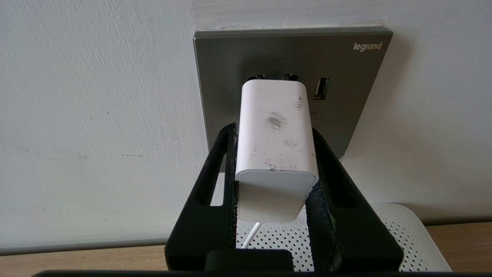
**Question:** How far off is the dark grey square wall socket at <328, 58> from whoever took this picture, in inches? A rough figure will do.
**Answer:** Looks like 4 inches.

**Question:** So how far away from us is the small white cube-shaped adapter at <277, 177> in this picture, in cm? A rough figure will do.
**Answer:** About 9 centimetres.

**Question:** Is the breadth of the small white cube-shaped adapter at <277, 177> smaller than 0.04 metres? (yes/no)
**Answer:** Yes

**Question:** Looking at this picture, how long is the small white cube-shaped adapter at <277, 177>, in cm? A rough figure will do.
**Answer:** Roughly 6 centimetres at its longest.

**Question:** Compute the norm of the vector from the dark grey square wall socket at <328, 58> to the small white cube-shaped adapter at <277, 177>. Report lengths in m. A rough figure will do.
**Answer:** Approximately 0.06 metres.

